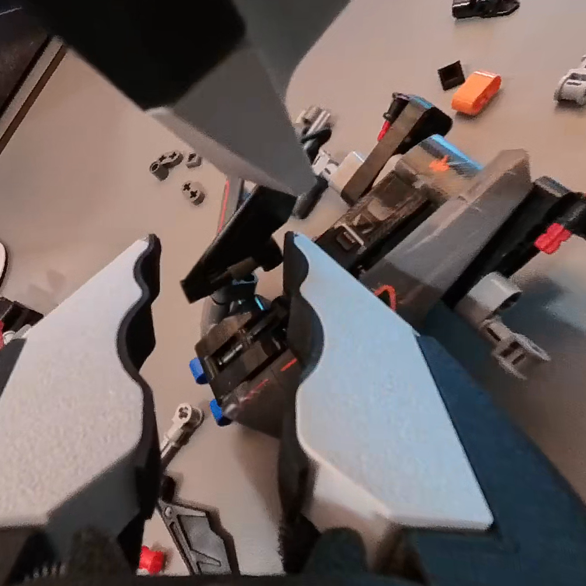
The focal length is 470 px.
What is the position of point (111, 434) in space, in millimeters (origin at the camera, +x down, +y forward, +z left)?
(22, 70, 29)

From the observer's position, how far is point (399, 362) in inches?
3.58

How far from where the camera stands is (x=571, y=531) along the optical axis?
0.219ft

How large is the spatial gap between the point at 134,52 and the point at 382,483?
0.063 meters

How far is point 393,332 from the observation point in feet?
0.322

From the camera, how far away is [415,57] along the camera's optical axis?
20.0 centimetres

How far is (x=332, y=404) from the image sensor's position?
0.263 feet

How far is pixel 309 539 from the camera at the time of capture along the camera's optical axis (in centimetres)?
14.0

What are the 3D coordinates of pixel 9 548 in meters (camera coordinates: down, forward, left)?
(0.032, 0.054, 0.036)

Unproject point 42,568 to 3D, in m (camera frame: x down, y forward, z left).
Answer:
(0.037, 0.060, 0.034)

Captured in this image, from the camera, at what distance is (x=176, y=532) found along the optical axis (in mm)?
157

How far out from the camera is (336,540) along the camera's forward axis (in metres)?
0.061

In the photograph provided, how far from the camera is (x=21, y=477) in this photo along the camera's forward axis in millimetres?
62
